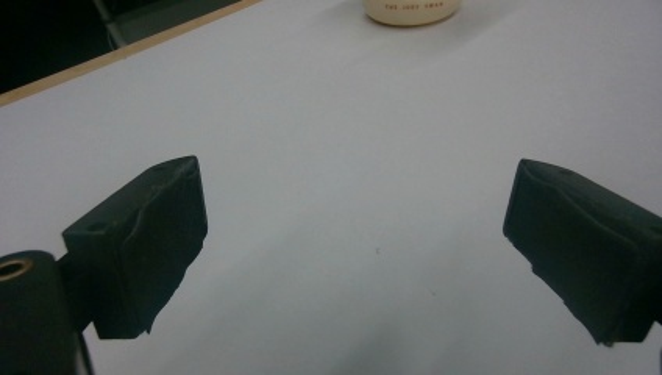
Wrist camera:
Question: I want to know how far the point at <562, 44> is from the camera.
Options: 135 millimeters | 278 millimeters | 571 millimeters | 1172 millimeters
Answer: 278 millimeters

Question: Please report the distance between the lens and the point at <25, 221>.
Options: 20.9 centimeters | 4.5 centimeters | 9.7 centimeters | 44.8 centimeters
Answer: 20.9 centimeters

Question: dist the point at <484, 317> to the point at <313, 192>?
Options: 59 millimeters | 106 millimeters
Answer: 106 millimeters

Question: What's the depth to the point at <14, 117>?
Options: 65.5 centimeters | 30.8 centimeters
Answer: 30.8 centimeters

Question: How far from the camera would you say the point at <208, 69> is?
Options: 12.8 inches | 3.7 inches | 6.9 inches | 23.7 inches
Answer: 12.8 inches

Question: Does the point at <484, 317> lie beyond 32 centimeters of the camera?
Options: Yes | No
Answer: No

